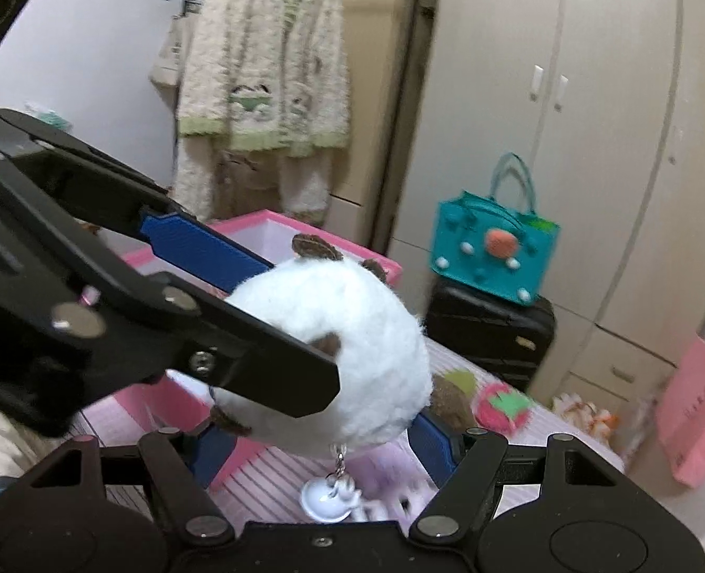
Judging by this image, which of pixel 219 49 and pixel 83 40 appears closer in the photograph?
pixel 219 49

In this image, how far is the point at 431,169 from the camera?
1.076 m

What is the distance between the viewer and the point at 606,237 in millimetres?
906

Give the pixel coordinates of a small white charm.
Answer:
(327, 502)

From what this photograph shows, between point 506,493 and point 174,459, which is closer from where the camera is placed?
point 174,459

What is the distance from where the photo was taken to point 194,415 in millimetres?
216

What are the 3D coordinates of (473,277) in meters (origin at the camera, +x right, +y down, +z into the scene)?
(0.304, -0.027, 0.950)

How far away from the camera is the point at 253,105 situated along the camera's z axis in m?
0.941

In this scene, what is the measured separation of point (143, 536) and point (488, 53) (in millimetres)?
1146

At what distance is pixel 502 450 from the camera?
0.091 m

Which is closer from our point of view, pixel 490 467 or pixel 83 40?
pixel 490 467

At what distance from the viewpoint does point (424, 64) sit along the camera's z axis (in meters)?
1.022

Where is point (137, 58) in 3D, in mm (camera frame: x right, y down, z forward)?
(-765, -875, 1112)

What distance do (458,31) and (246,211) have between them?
106.0cm

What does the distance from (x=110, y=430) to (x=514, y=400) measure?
0.397 m

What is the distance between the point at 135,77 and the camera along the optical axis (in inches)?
45.21

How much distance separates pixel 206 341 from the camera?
0.241ft

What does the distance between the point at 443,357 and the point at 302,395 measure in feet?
1.327
